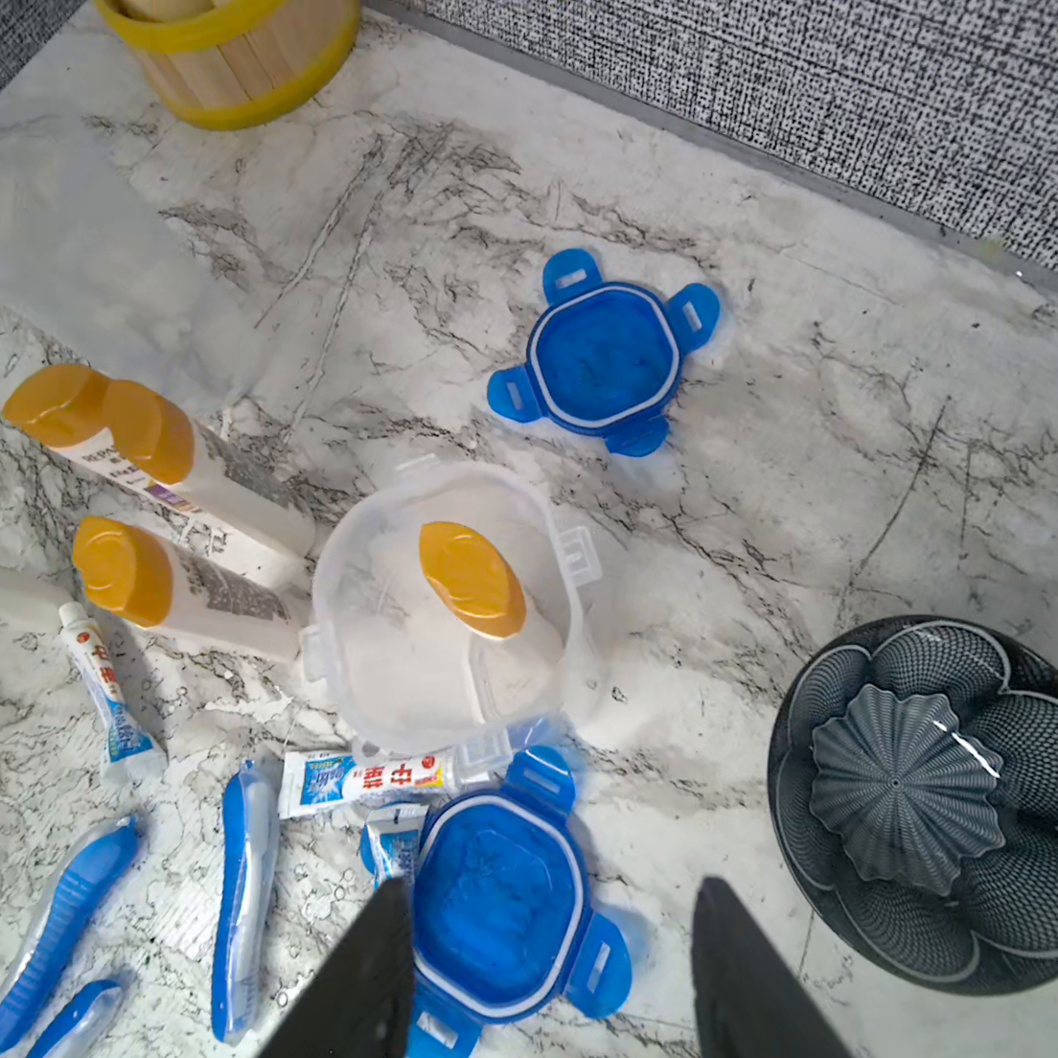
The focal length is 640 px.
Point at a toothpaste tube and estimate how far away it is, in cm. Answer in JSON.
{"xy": [134, 753], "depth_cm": 32.4}
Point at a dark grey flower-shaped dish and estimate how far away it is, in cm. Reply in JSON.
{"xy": [977, 913], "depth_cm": 23.4}
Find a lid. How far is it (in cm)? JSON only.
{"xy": [122, 558], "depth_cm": 23.0}
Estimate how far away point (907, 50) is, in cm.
30.6
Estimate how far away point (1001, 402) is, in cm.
31.8
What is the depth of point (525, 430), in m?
0.36
